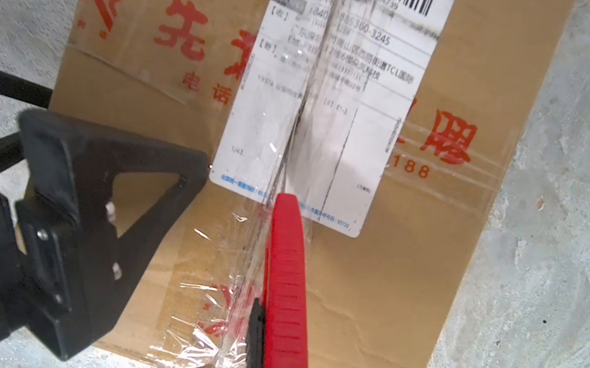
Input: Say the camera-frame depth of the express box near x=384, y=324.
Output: 16.8 cm
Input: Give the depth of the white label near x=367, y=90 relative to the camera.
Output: 17.3 cm
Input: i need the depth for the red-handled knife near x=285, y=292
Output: 10.4 cm
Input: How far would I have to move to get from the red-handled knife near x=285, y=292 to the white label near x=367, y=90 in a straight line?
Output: 10.3 cm
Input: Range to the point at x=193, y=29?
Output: 16.6 cm
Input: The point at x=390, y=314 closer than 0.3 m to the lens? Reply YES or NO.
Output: YES
